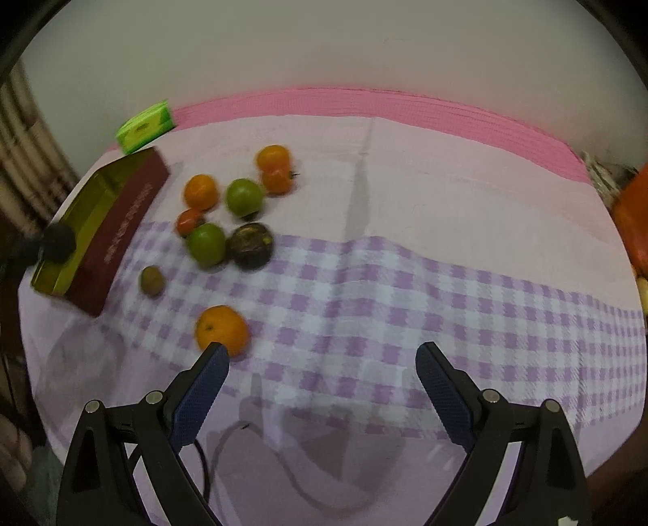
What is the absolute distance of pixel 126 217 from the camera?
21.9 centimetres

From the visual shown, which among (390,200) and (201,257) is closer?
(201,257)

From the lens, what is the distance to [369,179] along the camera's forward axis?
24.2 centimetres

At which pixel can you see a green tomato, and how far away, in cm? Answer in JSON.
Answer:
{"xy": [206, 244], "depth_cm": 18.1}

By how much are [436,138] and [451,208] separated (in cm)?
14.7

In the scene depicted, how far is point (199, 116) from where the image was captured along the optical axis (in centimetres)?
40.2

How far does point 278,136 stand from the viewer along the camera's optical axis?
0.999ft

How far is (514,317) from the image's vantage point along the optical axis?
159 mm

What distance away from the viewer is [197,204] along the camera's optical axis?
0.736ft

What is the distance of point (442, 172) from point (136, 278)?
1.152 ft

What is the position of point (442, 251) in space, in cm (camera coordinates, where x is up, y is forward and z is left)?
(2.0, 19.5, -10.1)

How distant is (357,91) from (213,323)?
0.47m

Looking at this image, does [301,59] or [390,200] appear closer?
[390,200]

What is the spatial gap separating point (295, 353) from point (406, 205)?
0.16 metres

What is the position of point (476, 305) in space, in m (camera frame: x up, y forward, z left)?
(-0.024, 0.168, -0.120)

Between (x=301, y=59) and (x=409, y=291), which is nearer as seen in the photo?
(x=409, y=291)

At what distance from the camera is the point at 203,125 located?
370 mm

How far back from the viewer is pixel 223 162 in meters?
0.28

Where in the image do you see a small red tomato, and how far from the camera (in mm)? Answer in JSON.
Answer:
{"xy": [189, 221], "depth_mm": 201}
